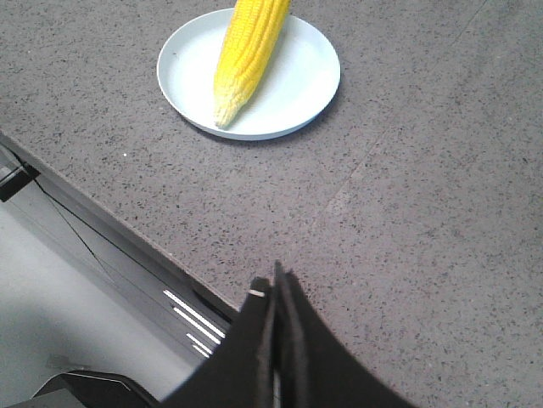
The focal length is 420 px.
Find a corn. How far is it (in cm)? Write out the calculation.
Pixel: (257, 20)
Endpoints: (220, 52), (264, 67)
Span in pixels = sqrt((264 - 220)^2 + (67 - 52)^2) = 46 px
Real span ≈ 4.5 cm
Depth = focal length * real span / span in pixels = 420 * 4.5 / 46 = 41.1 cm
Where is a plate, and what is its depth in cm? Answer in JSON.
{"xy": [299, 84], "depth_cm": 43.6}
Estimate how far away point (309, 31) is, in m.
0.459
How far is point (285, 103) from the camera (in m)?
0.421
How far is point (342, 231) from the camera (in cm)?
35.1
